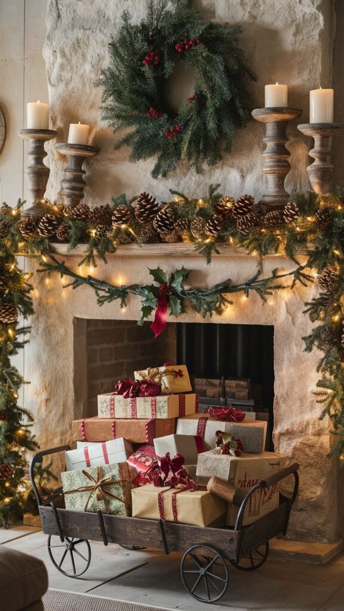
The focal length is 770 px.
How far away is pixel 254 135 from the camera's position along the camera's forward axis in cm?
410

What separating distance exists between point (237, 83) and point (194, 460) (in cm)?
195

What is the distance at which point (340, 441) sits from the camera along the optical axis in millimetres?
3764

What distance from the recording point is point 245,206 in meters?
3.79

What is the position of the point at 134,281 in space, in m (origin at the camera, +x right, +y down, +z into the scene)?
(-0.21, -0.13, 4.30)

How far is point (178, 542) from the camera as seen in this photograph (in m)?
3.33

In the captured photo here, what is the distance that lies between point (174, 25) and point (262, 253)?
1355mm

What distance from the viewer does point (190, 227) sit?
3.93 meters

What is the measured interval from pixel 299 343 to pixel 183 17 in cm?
183

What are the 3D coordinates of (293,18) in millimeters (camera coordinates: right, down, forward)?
(621, -1469, 3943)

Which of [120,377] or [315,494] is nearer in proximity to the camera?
[315,494]

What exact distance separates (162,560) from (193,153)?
2106 millimetres

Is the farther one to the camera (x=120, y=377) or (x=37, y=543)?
(x=120, y=377)

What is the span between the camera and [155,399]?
397 centimetres

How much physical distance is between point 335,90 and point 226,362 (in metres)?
1.84

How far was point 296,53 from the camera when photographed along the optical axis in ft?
13.0

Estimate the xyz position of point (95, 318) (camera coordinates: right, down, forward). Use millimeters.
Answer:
(-444, 74, 4465)

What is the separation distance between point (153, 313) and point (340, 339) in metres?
1.06

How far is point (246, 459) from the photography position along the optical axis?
349 cm

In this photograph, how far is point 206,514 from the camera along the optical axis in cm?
329
